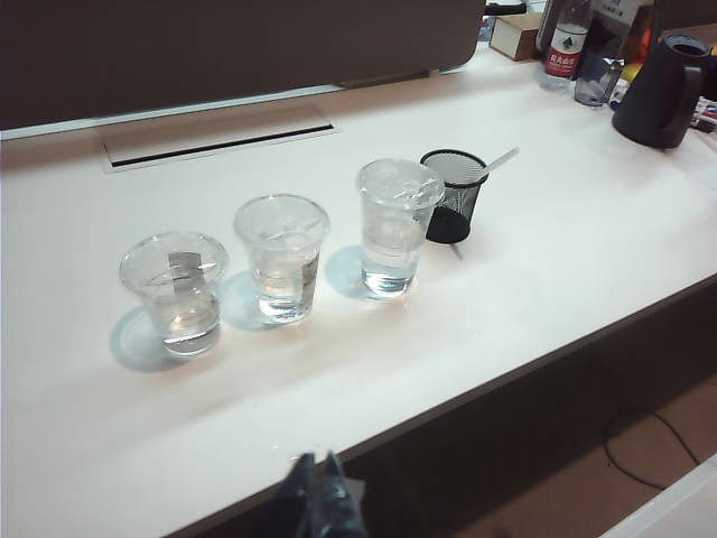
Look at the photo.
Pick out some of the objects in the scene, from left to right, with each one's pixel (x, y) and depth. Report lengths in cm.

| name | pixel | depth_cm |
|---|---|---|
| black monitor | [74, 58] | 77.4 |
| clear plastic cup | [175, 275] | 47.7 |
| clear plastic cup | [282, 235] | 50.3 |
| clear plastic cup | [400, 197] | 52.8 |
| black mesh pen holder | [449, 223] | 69.4 |
| cardboard box | [513, 36] | 125.5 |
| plastic water bottle | [574, 21] | 108.4 |
| clear plastic cup | [598, 76] | 107.5 |
| black kettle | [657, 109] | 94.9 |

